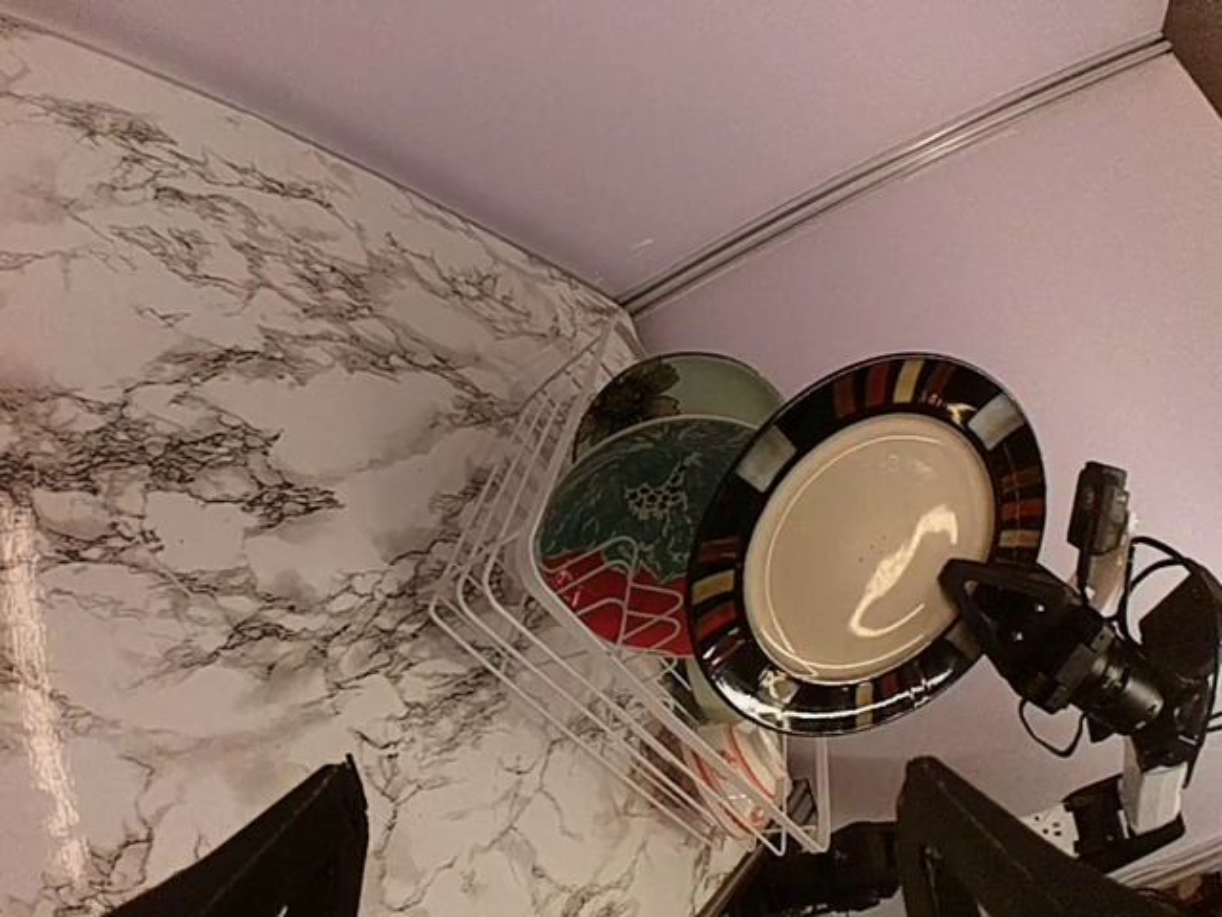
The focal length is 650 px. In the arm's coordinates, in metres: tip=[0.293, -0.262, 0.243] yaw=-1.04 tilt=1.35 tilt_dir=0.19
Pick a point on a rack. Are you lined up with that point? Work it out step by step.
Rack: at (608, 696)
Where the gripper would land if lowered vertically: (163, 822)
Gap right in the picture: about 0.313 m
Gap up in the picture: about 0.182 m
Picture right, in the arm's axes = (cos(yaw), sin(yaw)) = (cos(-1.04), sin(-1.04)) = (0.506, -0.862)
Picture up, in the arm's axes = (-sin(yaw), cos(yaw)) = (0.862, 0.506)
Move = gap right * picture right + gap up * picture up = 0.313 * (0.506, -0.862) + 0.182 * (0.862, 0.506) = (0.315, -0.178) m
Target = tip + move = (0.293, -0.262) + (0.315, -0.178) = (0.608, -0.440) m
Distance to move = sqrt(0.315^2 + (-0.178)^2) = 0.362 m
Lined up (within 0.02 m)? 0.362 >= 0.02, so no
